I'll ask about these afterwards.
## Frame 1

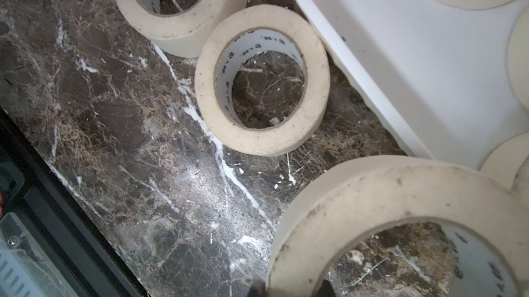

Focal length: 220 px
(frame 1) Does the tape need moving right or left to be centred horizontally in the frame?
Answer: right
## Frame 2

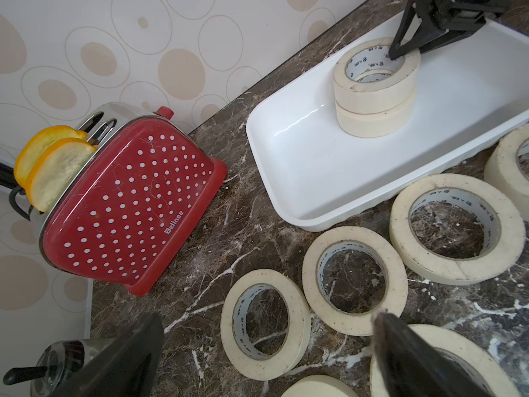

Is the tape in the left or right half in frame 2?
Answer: right
